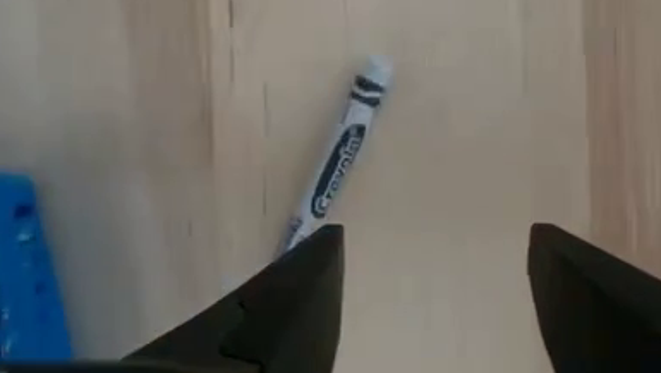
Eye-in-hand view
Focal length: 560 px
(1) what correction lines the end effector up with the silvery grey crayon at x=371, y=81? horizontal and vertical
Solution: Left: 1.7 cm, up: 1.7 cm
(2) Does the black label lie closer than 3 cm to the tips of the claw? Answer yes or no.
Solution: No
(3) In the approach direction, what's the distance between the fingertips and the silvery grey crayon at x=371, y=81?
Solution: Roughly 6.1 cm
